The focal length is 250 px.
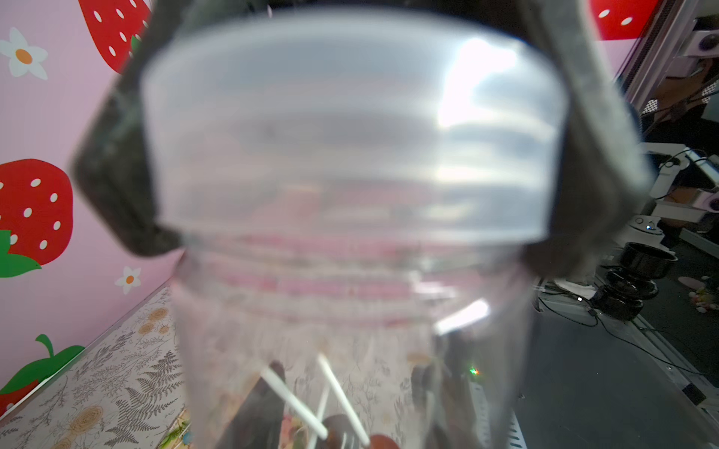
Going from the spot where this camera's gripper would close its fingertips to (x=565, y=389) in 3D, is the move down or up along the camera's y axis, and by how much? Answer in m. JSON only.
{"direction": "down", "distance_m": 0.243}

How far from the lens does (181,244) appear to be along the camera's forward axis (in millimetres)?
56

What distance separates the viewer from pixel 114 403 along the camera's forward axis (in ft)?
1.432

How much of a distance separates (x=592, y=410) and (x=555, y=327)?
197mm

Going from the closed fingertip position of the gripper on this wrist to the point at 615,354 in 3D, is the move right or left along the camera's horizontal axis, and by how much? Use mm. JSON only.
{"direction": "right", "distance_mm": 612}

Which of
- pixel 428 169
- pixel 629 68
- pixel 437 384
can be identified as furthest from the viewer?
pixel 629 68

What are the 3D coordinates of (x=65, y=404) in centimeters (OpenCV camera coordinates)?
(-49.2, 27.7, 43.1)

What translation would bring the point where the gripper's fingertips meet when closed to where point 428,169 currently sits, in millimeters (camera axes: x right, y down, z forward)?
(14, -61, -50)

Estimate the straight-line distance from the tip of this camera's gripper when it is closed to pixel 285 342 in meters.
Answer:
0.038

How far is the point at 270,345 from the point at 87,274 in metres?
0.628

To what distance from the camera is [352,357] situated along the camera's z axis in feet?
0.393

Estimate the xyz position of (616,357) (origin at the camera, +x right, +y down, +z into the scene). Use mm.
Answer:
(608, 265, 571)

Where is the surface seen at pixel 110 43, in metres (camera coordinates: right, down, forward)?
(-0.485, -0.359, 0.507)

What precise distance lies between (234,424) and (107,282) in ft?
1.735

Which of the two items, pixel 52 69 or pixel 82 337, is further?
pixel 82 337

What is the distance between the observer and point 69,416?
417 millimetres

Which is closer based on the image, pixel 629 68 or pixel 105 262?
pixel 105 262

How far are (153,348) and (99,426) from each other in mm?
140

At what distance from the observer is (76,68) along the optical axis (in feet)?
1.507

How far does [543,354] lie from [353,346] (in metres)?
0.660

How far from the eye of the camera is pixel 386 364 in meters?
0.123

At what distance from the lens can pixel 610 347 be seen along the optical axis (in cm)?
59.3

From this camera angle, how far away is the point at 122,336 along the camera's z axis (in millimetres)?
547

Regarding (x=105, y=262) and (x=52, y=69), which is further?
(x=105, y=262)

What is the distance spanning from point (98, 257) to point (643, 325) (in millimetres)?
1317

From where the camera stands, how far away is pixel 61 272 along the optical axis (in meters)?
0.464

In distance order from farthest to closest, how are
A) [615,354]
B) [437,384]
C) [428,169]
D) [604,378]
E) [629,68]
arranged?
[629,68] → [615,354] → [604,378] → [437,384] → [428,169]
